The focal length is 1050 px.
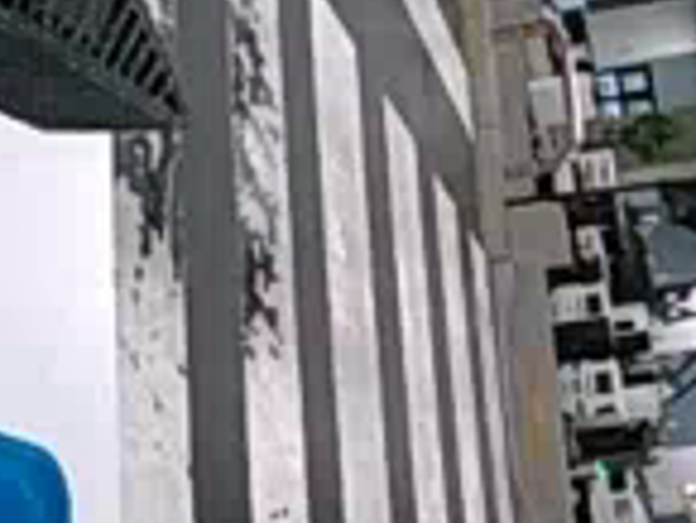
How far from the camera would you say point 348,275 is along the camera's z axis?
388.4 cm

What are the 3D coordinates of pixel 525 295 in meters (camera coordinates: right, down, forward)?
(1.310, 0.244, 7.592)

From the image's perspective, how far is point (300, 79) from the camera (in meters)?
3.741

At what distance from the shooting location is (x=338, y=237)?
150.99 inches

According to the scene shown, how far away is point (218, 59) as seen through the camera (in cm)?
306.7

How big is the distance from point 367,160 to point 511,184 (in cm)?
328.2

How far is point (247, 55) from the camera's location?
3.264 metres

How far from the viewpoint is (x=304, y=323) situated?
3344 millimetres

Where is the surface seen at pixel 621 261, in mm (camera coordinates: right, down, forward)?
(2421, -12, 9038)

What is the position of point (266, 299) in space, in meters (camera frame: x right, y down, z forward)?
(-0.218, 0.116, 3.090)

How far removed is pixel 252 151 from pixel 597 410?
6.574 meters

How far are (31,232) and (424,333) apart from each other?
432.3 centimetres

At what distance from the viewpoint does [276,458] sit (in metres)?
2.931

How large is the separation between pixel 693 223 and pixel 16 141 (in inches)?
272.26

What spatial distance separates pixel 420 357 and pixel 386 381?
23.51 inches

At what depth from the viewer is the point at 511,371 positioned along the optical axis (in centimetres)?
732.4

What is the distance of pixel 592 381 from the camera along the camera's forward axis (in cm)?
905.3

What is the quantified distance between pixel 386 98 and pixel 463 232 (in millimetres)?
1589
